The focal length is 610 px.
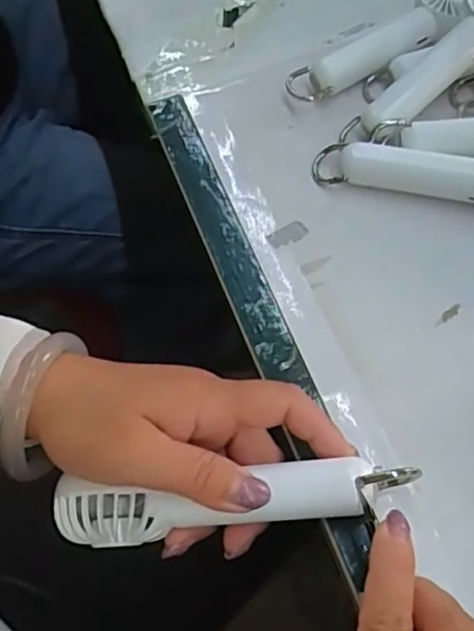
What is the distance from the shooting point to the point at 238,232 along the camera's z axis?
36.0 centimetres

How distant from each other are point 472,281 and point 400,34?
7.33 inches

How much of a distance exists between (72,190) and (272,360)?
0.399 meters

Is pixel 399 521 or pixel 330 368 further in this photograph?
pixel 330 368

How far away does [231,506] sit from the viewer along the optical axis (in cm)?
25.9

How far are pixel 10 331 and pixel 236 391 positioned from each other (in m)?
0.109

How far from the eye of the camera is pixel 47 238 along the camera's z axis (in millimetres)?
633

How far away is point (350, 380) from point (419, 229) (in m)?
0.103

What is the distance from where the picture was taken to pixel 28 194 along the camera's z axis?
61.6cm

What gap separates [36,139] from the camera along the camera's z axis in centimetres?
65.2

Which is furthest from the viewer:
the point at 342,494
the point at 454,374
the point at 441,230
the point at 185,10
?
the point at 185,10

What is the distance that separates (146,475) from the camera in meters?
0.254

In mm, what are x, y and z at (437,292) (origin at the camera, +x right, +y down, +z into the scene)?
(110, -13, 325)

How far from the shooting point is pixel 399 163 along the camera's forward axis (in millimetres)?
347

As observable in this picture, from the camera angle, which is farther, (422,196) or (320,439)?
(422,196)

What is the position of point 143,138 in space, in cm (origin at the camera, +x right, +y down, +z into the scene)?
(-10.9, -21.0, 72.2)

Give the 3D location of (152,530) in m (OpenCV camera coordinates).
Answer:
(-0.038, 0.098, 0.280)

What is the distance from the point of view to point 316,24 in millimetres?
446

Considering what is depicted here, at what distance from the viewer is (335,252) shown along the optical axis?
0.345 metres

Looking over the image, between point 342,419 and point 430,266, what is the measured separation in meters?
0.105

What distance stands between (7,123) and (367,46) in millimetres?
412

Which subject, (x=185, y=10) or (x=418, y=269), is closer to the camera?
(x=418, y=269)

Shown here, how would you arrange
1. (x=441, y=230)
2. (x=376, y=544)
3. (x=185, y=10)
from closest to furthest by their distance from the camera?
(x=376, y=544) < (x=441, y=230) < (x=185, y=10)
